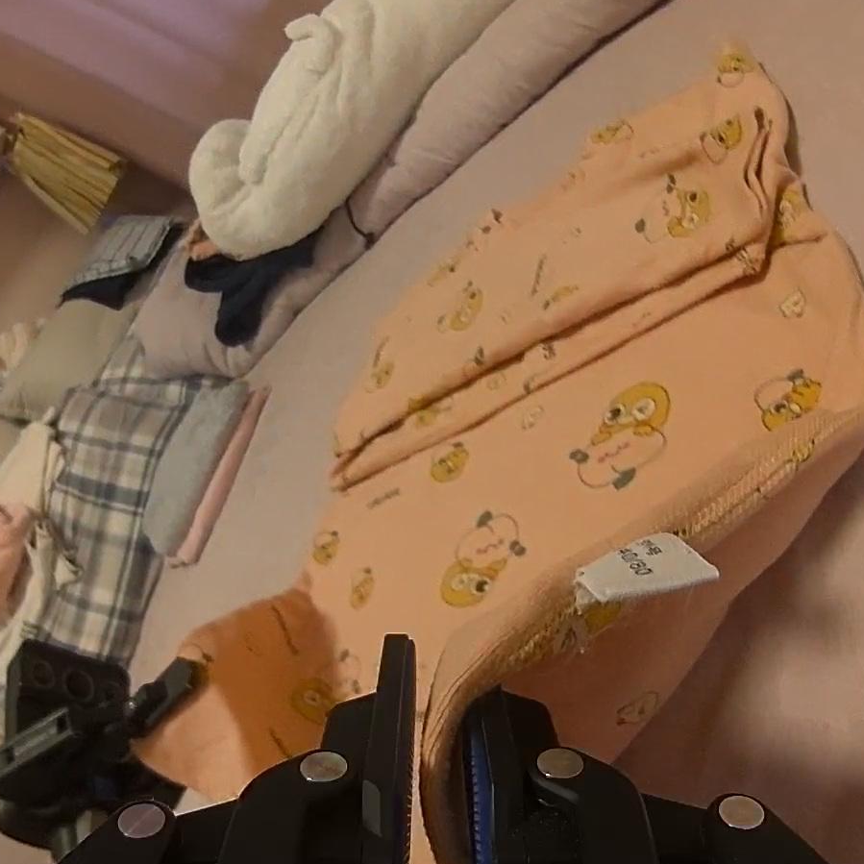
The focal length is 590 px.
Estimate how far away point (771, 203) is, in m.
0.182
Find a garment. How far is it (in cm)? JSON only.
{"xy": [219, 488], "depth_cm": 74.7}
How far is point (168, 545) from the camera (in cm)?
74.9
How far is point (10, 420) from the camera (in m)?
1.215
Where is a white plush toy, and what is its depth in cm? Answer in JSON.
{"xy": [353, 77], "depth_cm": 52.1}
